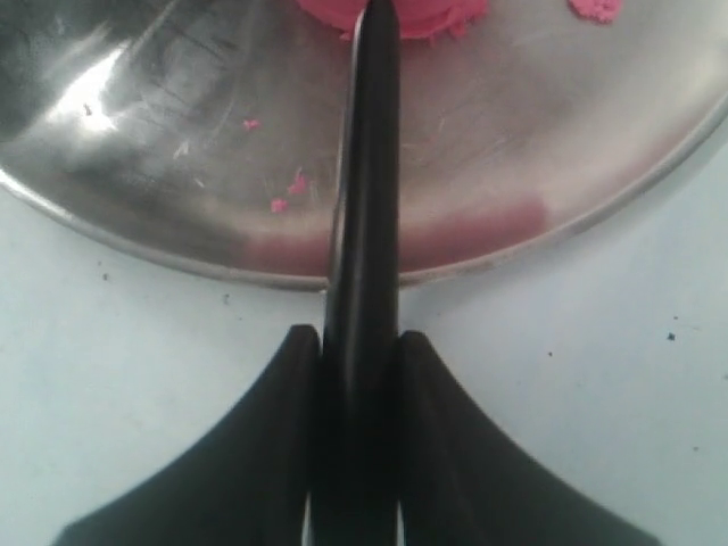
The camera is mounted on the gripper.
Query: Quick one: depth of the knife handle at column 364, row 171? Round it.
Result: 0.11 m
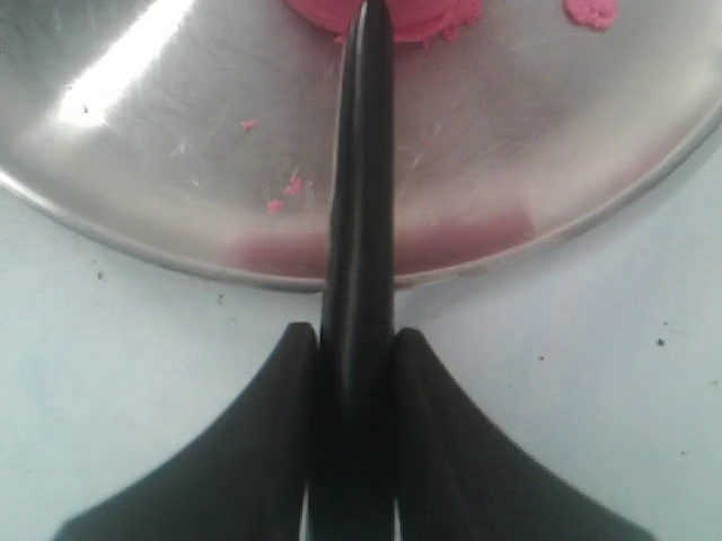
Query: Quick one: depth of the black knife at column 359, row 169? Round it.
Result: 0.12 m
